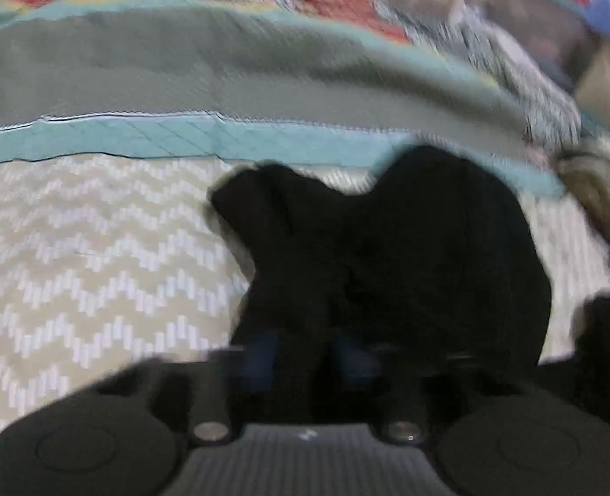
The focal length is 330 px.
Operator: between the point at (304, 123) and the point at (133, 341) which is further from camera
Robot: the point at (304, 123)
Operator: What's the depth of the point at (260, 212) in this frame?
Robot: 217 mm
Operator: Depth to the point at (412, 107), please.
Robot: 476 mm
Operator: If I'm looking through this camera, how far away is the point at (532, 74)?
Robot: 680 mm
